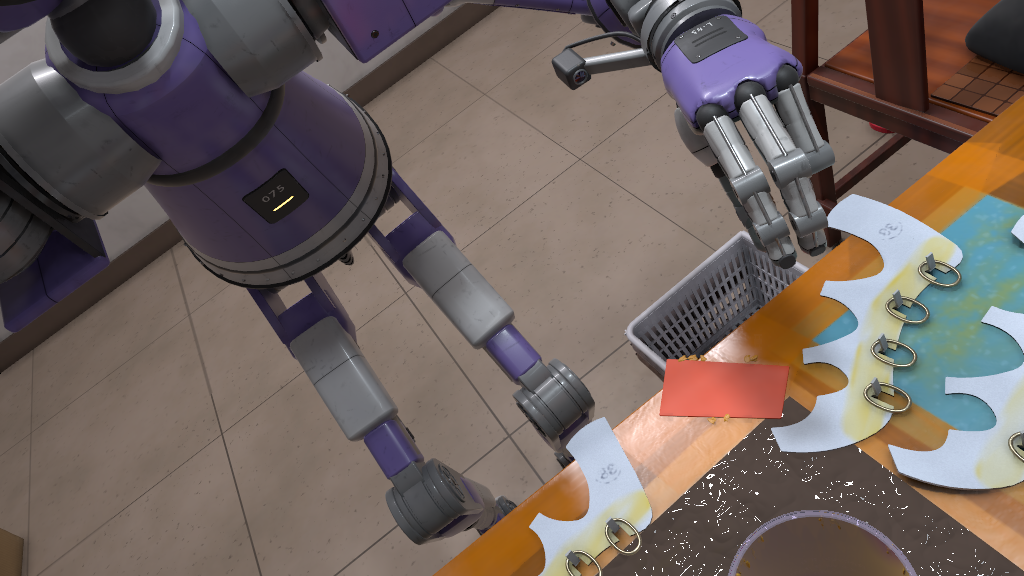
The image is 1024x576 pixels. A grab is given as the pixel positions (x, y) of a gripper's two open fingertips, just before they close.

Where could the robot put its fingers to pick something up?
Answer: [[905, 289], [956, 247]]

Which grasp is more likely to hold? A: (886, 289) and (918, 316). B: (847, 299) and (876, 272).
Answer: A

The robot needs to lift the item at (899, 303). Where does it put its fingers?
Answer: [[884, 320], [918, 290]]

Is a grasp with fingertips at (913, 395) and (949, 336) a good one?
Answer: No

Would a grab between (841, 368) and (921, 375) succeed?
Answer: No

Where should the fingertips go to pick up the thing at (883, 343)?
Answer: [[868, 377], [903, 321]]

